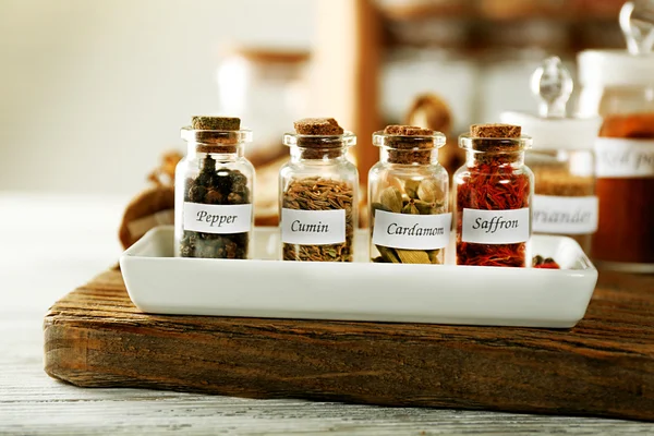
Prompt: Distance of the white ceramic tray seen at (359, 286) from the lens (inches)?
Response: Around 20.5 in.

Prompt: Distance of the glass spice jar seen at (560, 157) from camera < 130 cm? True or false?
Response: true

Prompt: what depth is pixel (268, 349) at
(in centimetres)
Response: 51.8 cm or so.

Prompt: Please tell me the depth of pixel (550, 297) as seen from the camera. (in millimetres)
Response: Its depth is about 517 mm.

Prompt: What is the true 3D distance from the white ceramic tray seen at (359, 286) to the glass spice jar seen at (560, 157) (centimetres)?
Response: My estimate is 16.8 cm.

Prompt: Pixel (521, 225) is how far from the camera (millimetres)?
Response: Around 543 mm.

